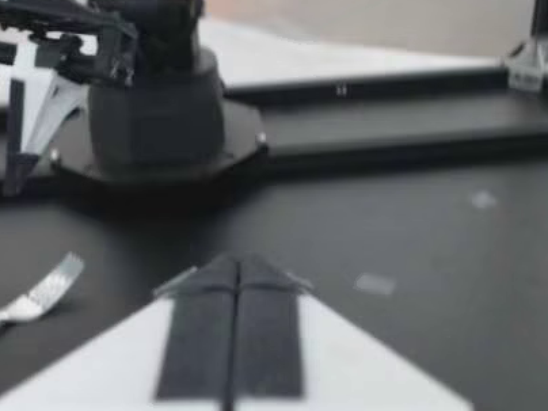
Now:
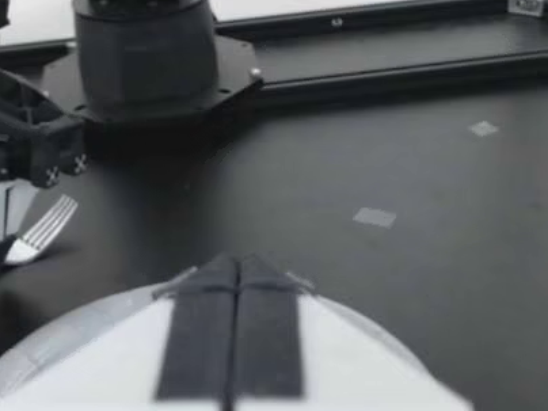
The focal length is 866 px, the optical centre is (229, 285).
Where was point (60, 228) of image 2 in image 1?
[65, 289]
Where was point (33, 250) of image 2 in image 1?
[38, 307]
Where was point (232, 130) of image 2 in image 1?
[237, 194]
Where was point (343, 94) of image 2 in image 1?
[347, 161]
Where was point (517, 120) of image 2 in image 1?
[516, 192]
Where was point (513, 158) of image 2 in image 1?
[511, 230]
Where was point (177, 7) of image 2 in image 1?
[188, 74]
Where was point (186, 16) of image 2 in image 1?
[196, 82]
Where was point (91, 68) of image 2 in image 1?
[101, 132]
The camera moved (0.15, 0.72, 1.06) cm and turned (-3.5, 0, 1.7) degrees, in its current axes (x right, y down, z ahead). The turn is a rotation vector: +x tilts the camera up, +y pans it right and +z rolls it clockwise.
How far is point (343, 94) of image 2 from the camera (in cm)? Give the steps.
In image 1: (347, 161)
Lens distortion: small
Without the rotation = (347, 161) rotated by (3.5, 0, -1.7) degrees = (344, 103)
Parallax in y = 103 − 94 = 9 px, too small to triangulate
Depth by eye ≈ 79.2 cm
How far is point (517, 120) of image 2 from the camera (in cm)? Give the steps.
In image 1: (516, 192)
Lens distortion: small
Without the rotation = (516, 192) rotated by (3.5, 0, -1.7) degrees = (515, 129)
Parallax in y = 129 − 120 = 9 px, too small to triangulate
Depth by eye ≈ 72.4 cm
